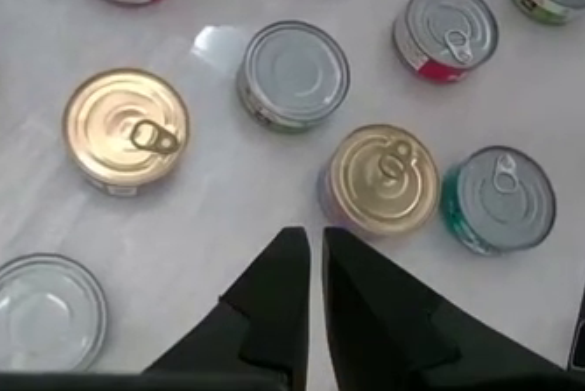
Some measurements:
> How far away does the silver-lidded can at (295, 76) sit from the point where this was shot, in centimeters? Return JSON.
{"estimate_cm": 44.5}
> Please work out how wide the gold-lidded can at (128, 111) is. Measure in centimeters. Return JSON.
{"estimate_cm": 8.5}
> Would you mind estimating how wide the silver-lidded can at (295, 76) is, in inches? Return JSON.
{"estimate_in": 3.6}
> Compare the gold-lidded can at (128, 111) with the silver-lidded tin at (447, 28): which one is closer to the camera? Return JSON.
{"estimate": "gold-lidded can"}
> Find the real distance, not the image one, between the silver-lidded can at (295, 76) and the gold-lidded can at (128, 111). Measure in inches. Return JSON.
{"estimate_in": 5.2}
